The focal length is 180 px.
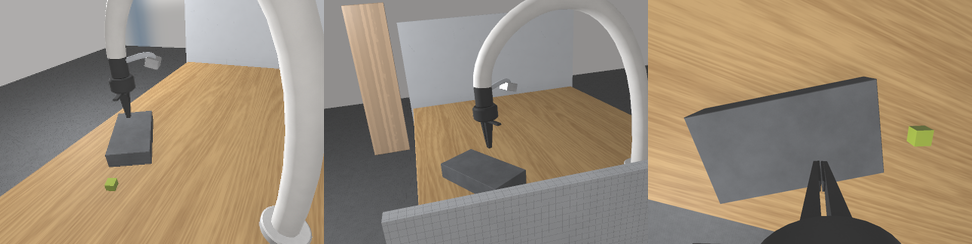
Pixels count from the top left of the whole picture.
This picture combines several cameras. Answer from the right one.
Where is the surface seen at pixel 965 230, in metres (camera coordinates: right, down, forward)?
(0.313, 0.217, 0.364)

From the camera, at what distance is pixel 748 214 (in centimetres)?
33.0

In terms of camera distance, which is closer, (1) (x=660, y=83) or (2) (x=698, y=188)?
(1) (x=660, y=83)

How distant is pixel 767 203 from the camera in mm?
324

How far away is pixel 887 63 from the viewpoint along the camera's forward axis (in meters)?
0.261

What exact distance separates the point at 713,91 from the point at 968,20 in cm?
37.1

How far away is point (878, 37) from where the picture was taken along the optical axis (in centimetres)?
25.0

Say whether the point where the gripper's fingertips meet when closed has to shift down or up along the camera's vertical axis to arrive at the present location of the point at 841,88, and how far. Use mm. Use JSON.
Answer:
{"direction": "up", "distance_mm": 80}

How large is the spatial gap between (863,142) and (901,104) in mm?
97

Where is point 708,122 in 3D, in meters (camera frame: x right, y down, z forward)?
(-0.126, 0.001, 0.224)

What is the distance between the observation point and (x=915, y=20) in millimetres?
246

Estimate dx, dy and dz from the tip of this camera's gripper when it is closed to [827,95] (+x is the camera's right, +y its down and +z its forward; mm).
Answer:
(13, -73, 51)

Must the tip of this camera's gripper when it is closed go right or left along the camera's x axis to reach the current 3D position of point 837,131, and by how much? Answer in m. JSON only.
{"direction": "right", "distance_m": 0.026}

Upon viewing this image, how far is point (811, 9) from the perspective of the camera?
9.32 inches

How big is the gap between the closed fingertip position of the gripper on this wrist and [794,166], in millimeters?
86

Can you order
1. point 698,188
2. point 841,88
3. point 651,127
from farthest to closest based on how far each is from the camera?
1. point 698,188
2. point 651,127
3. point 841,88

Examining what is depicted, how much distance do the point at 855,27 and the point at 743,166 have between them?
0.240 meters

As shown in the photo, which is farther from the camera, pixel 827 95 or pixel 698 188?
pixel 698 188

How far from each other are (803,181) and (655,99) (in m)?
0.244

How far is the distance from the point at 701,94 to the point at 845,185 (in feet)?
0.894

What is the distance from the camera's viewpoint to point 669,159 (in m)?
0.292

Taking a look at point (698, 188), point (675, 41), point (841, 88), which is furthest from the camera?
point (698, 188)

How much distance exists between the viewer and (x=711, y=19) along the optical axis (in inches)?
9.27

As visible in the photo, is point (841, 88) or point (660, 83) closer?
point (841, 88)

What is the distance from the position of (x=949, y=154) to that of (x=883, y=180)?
119 millimetres

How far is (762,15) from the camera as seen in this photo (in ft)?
0.776

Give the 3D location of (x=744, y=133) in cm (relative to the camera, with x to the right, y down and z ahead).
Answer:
(-8.3, 1.4, 23.0)
